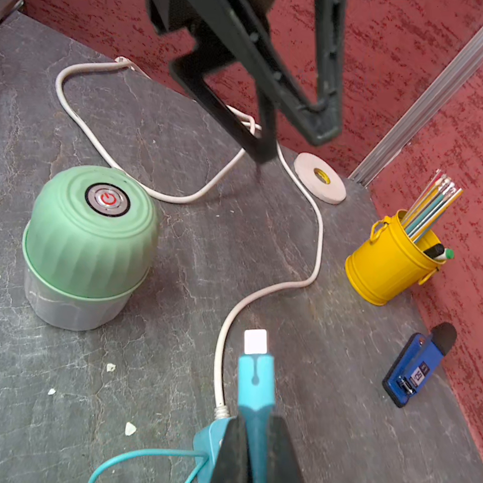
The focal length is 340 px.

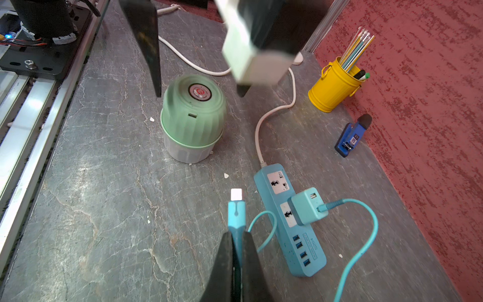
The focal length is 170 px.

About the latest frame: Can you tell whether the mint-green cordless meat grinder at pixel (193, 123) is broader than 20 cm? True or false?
False

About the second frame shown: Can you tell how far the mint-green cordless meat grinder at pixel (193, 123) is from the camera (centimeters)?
Roughly 20.1 cm

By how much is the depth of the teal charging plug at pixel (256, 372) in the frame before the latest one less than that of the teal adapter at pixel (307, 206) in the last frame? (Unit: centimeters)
14.2 cm

